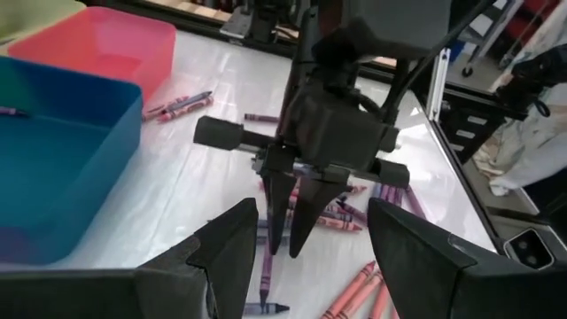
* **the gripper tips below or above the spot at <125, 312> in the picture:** above
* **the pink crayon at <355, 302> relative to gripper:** right: 5 cm, down: 16 cm and forward: 11 cm
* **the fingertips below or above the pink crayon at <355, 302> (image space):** above
